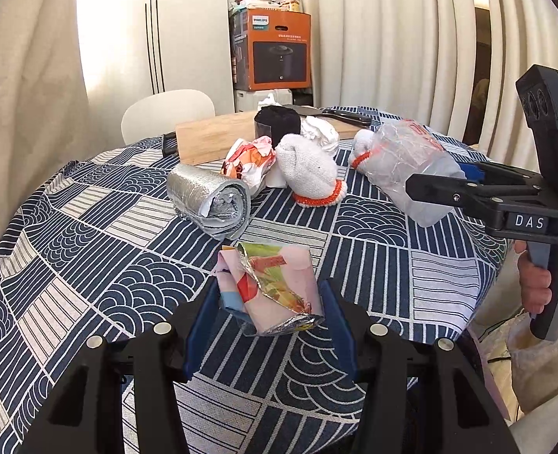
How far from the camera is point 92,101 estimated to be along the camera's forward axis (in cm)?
92.0

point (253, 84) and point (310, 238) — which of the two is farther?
point (253, 84)

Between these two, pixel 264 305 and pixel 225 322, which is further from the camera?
pixel 225 322

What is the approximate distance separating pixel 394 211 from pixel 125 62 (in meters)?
1.49

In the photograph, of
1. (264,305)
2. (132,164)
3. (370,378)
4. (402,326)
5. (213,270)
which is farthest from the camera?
(132,164)

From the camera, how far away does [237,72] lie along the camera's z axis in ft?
4.07

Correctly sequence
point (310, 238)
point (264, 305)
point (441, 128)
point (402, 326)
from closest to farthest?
point (264, 305) → point (402, 326) → point (310, 238) → point (441, 128)

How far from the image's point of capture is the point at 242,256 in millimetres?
112

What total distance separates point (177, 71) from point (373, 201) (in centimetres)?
141.1

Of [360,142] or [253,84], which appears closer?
[360,142]

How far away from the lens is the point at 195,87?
1.22 meters

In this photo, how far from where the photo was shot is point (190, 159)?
31.2cm

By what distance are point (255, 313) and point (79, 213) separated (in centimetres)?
28.3

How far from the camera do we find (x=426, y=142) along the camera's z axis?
154 mm

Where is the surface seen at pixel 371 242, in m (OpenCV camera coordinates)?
(0.078, 0.013, 0.192)

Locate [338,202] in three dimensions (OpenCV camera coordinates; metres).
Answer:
(0.061, -0.025, 0.240)

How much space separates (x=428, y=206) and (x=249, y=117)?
41.0 cm

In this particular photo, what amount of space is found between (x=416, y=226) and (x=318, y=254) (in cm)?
11.0

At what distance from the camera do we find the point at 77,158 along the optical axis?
0.51 metres

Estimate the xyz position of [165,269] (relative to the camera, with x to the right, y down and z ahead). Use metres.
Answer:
(-0.087, 0.033, 0.168)

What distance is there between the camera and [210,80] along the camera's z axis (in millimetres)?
1237

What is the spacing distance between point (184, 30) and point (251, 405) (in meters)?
1.59

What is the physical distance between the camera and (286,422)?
88 mm
